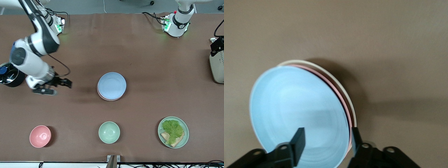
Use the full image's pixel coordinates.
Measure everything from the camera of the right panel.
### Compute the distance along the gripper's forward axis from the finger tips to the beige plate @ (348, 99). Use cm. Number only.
3.2

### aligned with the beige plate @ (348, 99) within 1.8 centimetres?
no

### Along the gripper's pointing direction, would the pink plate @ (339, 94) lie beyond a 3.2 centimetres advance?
no

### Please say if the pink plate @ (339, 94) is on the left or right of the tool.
right

